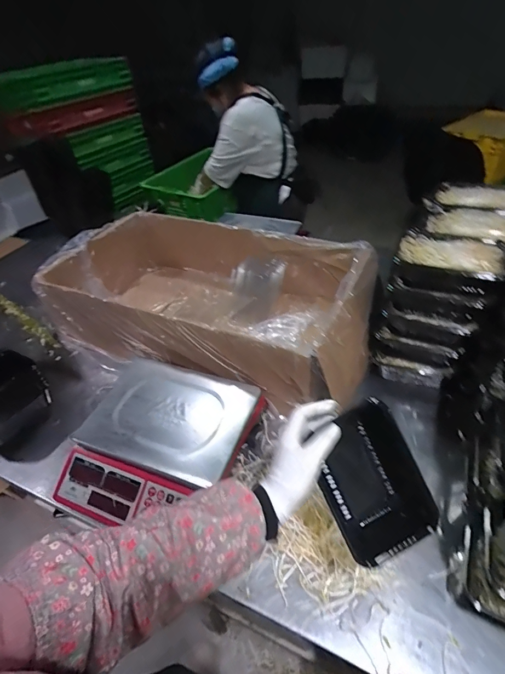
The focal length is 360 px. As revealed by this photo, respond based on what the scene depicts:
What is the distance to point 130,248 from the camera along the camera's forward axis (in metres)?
1.142

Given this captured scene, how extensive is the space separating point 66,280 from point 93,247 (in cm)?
12.5

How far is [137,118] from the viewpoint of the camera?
206.0 centimetres

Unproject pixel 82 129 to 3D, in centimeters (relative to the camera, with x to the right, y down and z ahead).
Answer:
(-80.9, -99.2, 172.9)

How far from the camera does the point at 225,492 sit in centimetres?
41.9

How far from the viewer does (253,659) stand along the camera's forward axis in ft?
3.595

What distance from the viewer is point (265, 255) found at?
1.038m

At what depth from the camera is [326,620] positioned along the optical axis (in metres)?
0.522

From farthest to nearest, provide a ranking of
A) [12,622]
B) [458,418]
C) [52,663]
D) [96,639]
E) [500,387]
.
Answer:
[458,418] > [500,387] > [96,639] > [52,663] > [12,622]

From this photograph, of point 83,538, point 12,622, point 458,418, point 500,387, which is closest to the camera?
point 12,622

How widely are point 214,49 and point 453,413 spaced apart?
1634 millimetres

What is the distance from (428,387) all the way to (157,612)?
0.681 meters

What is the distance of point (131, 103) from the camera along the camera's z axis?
79.71 inches

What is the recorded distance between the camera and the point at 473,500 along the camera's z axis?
0.571 meters

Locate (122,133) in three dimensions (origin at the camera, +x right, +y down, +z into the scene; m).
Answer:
(-0.711, -1.111, 1.979)

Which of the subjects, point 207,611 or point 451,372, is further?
point 207,611

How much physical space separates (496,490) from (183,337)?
59.4 centimetres

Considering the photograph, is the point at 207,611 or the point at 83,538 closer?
the point at 83,538

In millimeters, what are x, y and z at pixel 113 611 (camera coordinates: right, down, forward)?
(-127, 251, 330)

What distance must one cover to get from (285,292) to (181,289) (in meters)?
0.362

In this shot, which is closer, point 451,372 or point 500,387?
point 500,387

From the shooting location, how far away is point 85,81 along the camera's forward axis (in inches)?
65.59

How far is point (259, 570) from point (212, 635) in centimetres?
78.8
